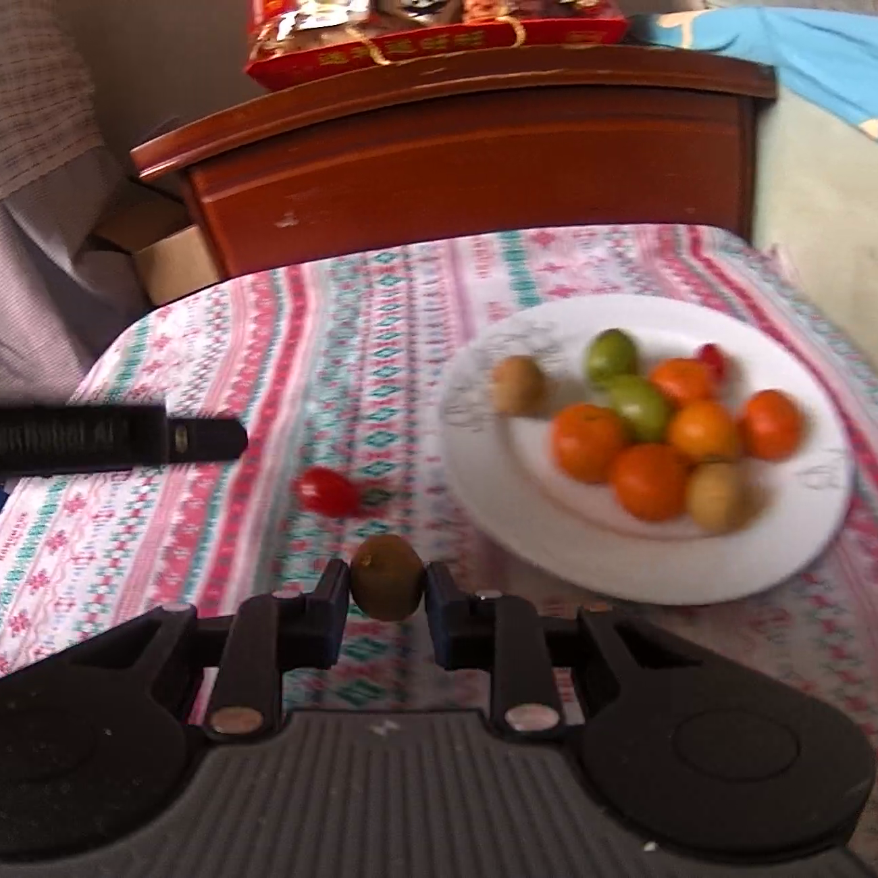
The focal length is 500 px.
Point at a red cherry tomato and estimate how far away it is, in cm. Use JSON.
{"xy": [326, 491], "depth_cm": 21.3}
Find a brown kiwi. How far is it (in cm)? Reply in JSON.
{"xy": [386, 586], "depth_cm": 13.2}
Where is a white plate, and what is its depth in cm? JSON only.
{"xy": [626, 560], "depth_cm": 15.9}
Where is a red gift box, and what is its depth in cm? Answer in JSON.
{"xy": [425, 40], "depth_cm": 38.6}
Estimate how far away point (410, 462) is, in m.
0.231
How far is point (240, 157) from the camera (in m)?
0.303
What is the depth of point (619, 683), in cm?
6.1
